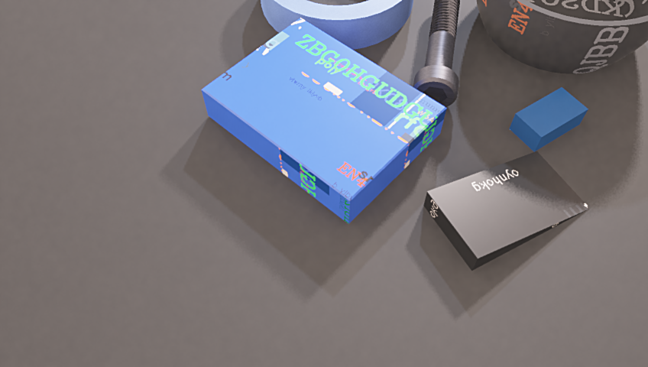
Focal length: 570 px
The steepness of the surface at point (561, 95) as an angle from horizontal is 0°.
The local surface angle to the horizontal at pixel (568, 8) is 0°.
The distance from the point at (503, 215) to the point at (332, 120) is 4 in.
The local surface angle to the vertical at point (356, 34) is 0°.
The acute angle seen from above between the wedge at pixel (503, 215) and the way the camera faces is 62°.
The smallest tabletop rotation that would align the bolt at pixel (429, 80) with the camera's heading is 12°.
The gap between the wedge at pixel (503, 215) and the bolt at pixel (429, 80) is 2 in.
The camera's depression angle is 56°.
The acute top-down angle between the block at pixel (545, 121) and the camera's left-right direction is 33°.
